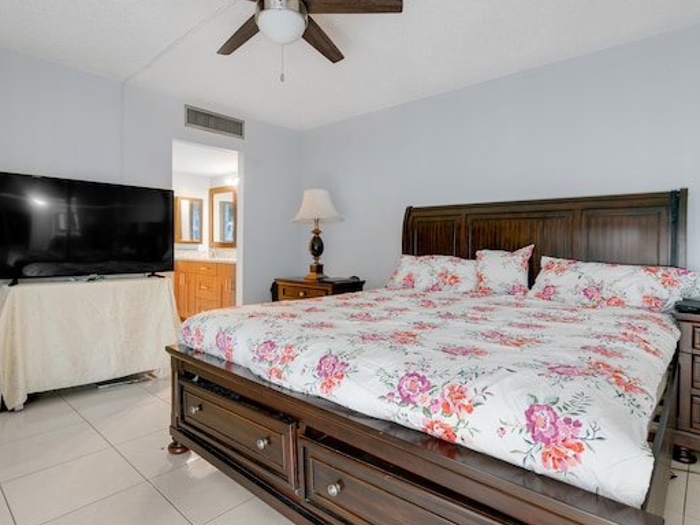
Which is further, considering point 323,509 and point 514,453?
point 323,509

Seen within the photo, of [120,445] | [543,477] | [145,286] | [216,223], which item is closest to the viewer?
[543,477]

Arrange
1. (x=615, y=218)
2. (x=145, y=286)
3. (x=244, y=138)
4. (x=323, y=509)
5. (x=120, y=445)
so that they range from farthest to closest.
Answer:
(x=244, y=138) → (x=145, y=286) → (x=615, y=218) → (x=120, y=445) → (x=323, y=509)

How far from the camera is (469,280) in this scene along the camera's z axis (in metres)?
3.14

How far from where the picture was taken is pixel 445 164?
12.3 ft

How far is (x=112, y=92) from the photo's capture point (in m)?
3.47

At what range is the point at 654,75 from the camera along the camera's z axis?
9.10 ft

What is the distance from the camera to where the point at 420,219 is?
3.79m

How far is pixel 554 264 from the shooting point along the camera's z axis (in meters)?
2.81

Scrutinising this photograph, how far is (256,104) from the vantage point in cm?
407

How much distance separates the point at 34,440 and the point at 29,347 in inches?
30.2

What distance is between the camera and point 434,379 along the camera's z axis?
118 centimetres

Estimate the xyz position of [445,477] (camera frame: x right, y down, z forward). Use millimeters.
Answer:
(256, 582, 1106)

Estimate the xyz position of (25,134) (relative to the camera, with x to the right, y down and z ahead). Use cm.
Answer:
(-237, -93, 304)

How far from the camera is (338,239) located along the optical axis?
4624 millimetres

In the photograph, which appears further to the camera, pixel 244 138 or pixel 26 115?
pixel 244 138

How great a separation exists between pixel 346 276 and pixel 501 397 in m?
3.48

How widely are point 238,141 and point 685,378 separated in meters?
4.14

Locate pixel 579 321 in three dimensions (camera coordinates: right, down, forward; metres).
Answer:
(1.07, 0.28, 1.95)

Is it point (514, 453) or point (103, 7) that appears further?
point (103, 7)

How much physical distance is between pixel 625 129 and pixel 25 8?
386cm

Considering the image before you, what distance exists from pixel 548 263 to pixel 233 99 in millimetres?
3096

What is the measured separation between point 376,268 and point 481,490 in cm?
328
